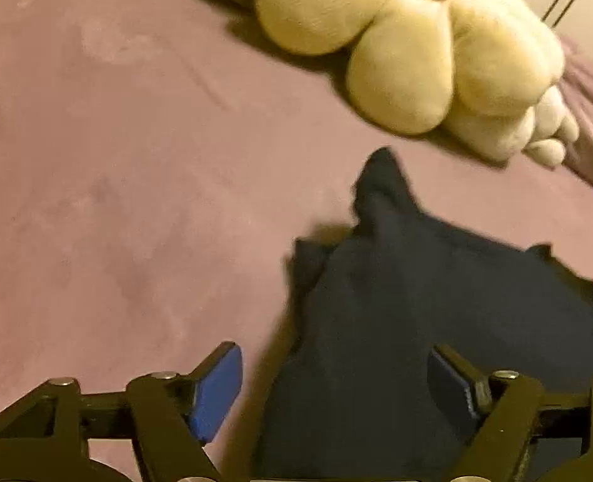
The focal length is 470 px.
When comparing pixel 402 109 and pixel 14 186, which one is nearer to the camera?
pixel 14 186

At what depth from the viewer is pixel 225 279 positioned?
0.360 meters

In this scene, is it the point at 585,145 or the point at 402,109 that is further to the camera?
the point at 585,145

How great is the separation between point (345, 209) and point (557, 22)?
1938 millimetres

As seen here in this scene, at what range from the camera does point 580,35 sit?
67.05 inches

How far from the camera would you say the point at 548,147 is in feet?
2.450

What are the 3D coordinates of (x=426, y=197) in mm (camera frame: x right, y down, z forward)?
(150, -51, 524)

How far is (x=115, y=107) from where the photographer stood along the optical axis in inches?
16.72

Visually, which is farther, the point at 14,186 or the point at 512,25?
the point at 512,25

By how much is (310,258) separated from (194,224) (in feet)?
0.328

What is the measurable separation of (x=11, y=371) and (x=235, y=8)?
0.621 meters

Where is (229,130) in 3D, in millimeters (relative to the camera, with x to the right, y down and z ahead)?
(-71, -116, 481)

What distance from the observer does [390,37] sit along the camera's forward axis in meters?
0.557

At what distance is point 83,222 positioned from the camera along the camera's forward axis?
1.072 ft

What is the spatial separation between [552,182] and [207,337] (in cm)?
70.5

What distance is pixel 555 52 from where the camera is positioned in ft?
1.963

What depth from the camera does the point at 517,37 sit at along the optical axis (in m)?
0.548
